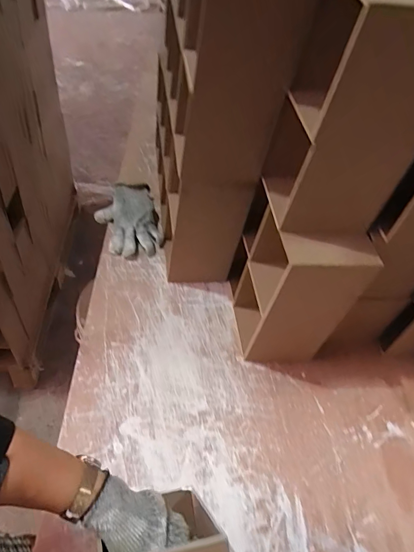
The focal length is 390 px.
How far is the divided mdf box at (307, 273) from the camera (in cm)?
57.9
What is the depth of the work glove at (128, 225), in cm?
77.2
